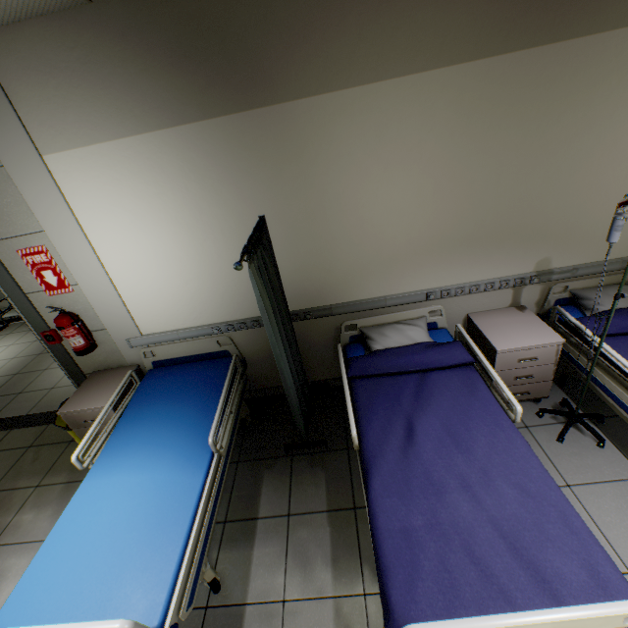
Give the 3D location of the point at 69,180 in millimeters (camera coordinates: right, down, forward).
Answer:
(-1840, -1006, 2359)

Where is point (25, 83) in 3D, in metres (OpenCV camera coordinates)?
(-1.89, -1.51, 2.06)

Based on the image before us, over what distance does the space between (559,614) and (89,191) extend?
3535 millimetres

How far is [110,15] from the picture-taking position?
1890 millimetres

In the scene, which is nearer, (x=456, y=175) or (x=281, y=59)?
(x=281, y=59)

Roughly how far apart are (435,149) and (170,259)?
2267mm

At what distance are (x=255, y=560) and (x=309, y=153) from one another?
114 inches

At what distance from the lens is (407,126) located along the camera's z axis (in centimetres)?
220

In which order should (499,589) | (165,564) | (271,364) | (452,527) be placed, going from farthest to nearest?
(271,364) > (165,564) > (452,527) > (499,589)

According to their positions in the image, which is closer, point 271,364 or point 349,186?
point 349,186

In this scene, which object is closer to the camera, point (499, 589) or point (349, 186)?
point (499, 589)

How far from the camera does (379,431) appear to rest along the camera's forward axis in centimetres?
211

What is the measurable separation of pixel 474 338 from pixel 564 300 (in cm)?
90

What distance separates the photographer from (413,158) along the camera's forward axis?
2.30 metres

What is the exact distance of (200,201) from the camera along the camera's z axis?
2445mm

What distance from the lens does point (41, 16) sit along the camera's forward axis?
189 cm

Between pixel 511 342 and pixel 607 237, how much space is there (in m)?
1.00

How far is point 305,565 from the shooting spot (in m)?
2.08

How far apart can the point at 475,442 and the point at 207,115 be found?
2.76m

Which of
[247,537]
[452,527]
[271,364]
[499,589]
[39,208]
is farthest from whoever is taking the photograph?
[271,364]

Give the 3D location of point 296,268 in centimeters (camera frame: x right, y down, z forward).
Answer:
(-15, -40, 274)

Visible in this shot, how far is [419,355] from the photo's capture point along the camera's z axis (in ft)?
8.29

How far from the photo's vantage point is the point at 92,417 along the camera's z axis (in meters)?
2.83
